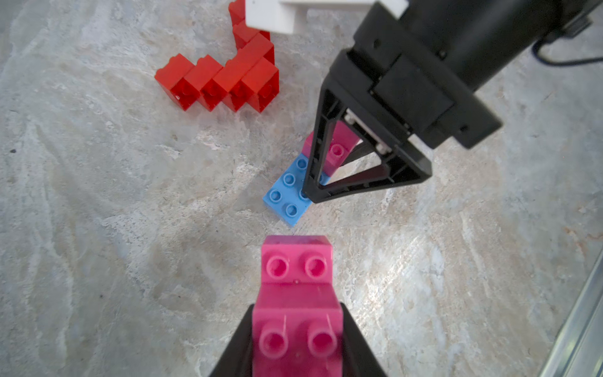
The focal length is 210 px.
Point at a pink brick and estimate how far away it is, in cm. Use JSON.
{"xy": [342, 147], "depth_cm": 14.4}
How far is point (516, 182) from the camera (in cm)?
22.5
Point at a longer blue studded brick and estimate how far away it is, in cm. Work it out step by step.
Location: (285, 198)
Opposite edges: (280, 176), (311, 202)
Size in pixels = sqrt((311 - 280)**2 + (202 - 176)**2) = 40 px
Physical size ~ 3.1 cm
Depth = focal length * physical size / size in pixels = 210 * 3.1 / 40 = 16.3 cm
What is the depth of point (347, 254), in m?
0.20
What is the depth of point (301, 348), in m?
0.07
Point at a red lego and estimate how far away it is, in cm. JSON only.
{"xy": [170, 75], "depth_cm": 18.6}
